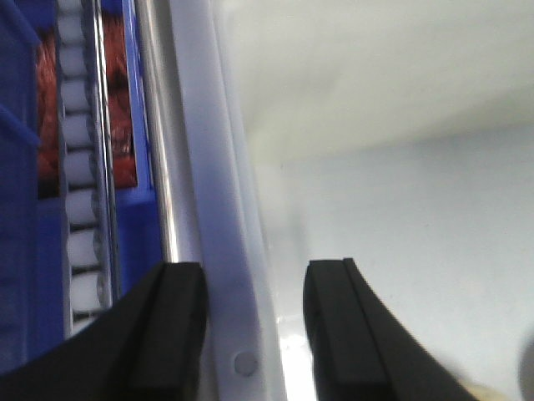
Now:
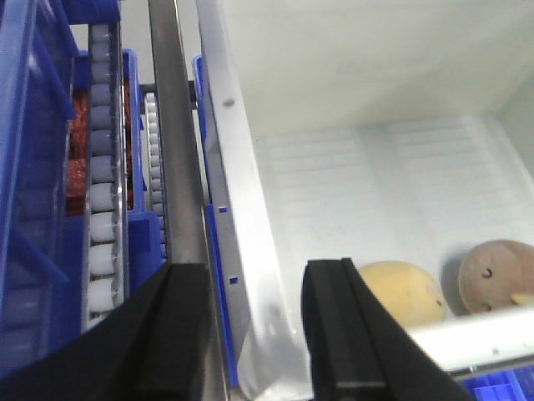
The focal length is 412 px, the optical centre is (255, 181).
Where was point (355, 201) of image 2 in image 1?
[410, 254]
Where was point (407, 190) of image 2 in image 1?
[481, 237]
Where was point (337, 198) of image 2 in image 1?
[387, 250]
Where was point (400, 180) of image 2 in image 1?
[473, 222]
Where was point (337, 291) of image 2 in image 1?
on the gripper
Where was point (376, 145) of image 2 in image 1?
[443, 169]
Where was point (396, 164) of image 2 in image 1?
[469, 198]
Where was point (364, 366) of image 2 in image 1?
on the gripper
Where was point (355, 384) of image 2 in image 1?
on the gripper
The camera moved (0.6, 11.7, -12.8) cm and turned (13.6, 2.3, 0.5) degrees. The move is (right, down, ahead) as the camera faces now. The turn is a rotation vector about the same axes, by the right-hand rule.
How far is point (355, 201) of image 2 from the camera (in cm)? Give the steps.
Same point in image 1: (410, 254)
Lens distortion: small
Corrected for the turn = (410, 254) rotated by (-13.6, -2.3, -0.5) degrees = (403, 358)
Shift in y = 358 - 201 = 157 px
Pixels from centre = 358 - 181 = 177 px
Depth = (focal length × move down - pixels from centre × move ahead) / shift = (412 × 11.7 - 177 × (-12.8)) / 157 = (4820.4 - (-2265.6)) / 157 = 7086 / 157 = 45.1 cm
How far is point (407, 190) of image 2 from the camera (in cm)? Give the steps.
Same point in image 1: (481, 237)
Lens distortion: small
Corrected for the turn = (481, 237) rotated by (-13.6, -2.3, -0.5) degrees = (474, 337)
Shift in y = 337 - 190 = 147 px
Pixels from centre = 337 - 181 = 156 px
Depth = (focal length × move down - pixels from centre × move ahead) / shift = (412 × 11.7 - 156 × (-12.8)) / 147 = (4820.4 - (-1996.8)) / 147 = 6817.2 / 147 = 46.4 cm
